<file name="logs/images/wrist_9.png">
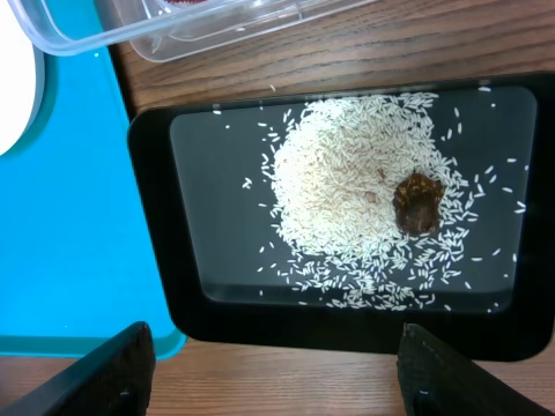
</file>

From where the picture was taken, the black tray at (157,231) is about 29cm away.
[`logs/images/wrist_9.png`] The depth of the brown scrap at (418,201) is 25cm.
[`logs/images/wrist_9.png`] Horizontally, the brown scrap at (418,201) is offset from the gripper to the right.
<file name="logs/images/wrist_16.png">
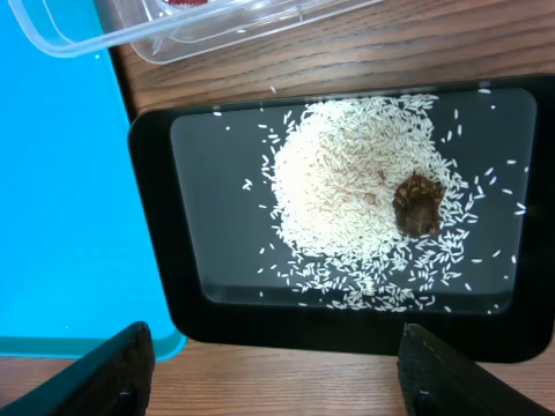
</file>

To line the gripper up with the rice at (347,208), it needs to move 5cm to the right.
